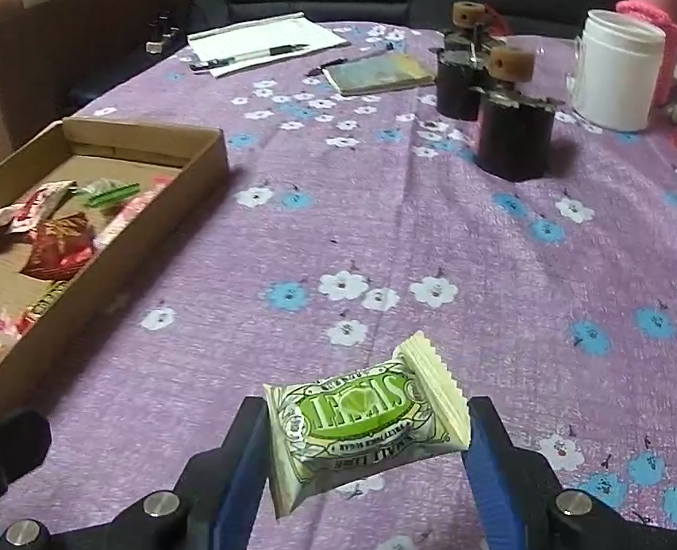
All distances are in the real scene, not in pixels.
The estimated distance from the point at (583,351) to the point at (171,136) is 0.327 m.
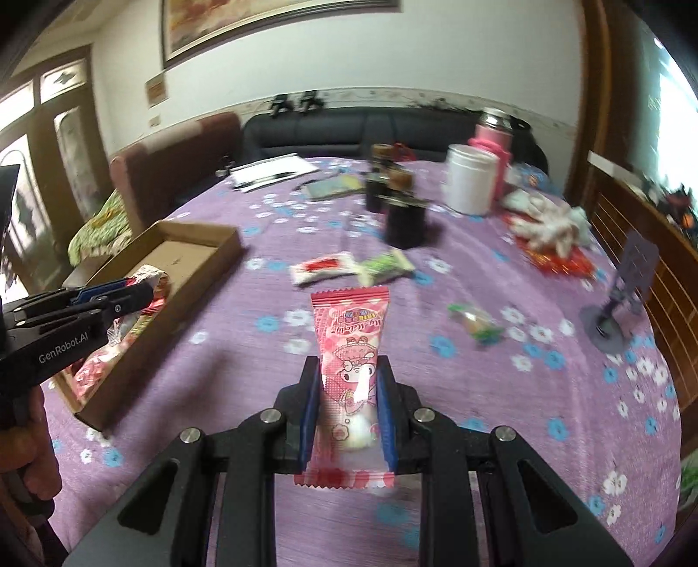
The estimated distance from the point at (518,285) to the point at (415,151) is 1.226 m.
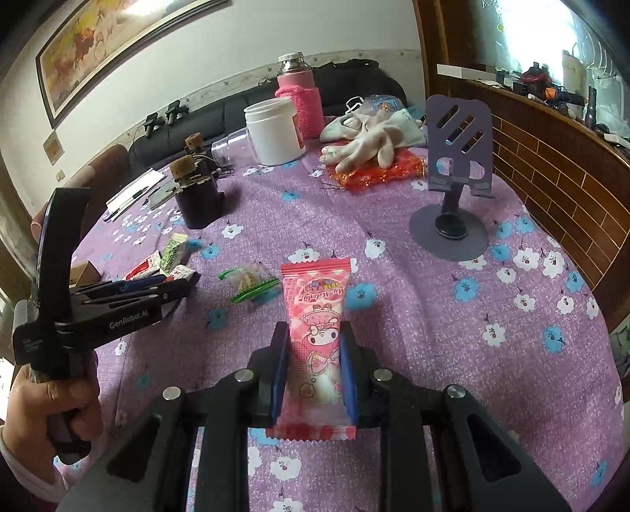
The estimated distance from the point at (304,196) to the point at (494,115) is 0.905 m.
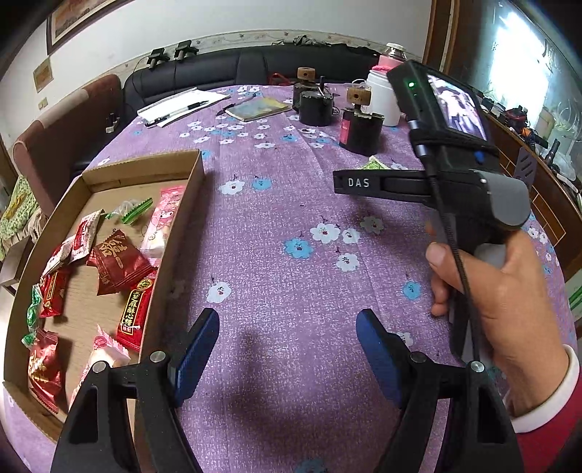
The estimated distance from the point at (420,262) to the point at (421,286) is 0.025 m.
